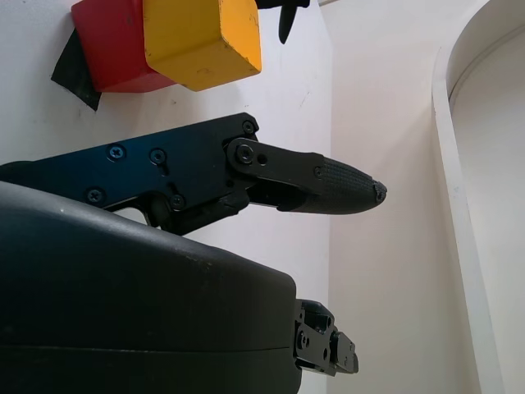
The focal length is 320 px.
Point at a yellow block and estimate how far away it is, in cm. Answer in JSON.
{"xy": [203, 44], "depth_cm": 15.7}
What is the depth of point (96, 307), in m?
0.06
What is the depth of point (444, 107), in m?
0.57
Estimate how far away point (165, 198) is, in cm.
8.5
